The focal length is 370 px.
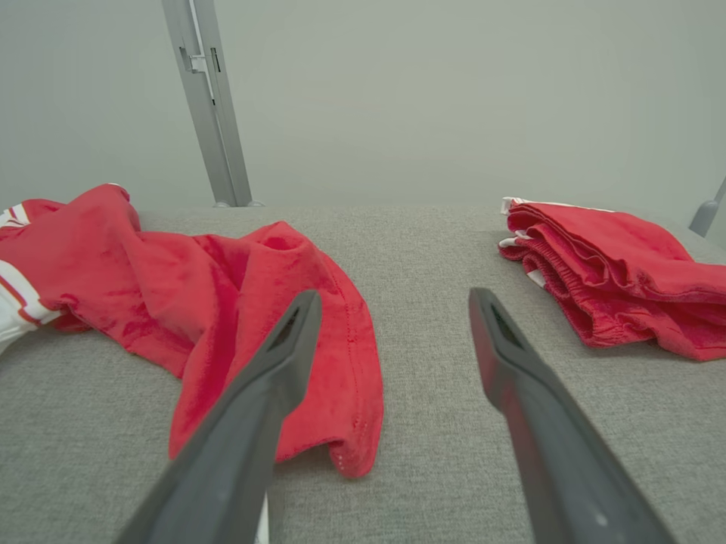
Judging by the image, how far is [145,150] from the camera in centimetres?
68.9

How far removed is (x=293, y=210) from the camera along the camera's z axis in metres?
0.417

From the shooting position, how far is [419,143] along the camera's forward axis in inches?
26.51

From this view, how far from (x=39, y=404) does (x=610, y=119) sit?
0.837 meters

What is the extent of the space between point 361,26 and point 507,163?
0.349 m

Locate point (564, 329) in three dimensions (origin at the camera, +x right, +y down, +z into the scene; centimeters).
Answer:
(13.5, 3.9, 24.3)

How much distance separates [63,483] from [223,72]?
621mm

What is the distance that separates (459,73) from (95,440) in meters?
0.659

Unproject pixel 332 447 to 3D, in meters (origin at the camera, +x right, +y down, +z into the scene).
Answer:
(-0.013, 0.075, 0.159)

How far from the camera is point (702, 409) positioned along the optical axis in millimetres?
195

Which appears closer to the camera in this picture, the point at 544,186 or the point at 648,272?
the point at 648,272

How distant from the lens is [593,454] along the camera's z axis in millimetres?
60

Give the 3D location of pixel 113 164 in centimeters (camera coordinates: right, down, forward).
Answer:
(-46.6, -20.1, 70.5)

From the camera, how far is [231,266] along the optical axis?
0.250 metres

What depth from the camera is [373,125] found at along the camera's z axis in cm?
65.7

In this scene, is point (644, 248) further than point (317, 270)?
Yes

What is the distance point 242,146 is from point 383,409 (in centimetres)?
61.6

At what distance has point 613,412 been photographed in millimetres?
193

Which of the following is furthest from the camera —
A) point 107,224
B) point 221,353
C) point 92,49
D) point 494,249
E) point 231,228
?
point 92,49

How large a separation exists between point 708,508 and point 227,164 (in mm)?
751

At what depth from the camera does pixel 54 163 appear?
2.307 feet

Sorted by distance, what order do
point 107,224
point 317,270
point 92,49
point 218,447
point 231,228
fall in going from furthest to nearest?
point 92,49 → point 231,228 → point 107,224 → point 317,270 → point 218,447
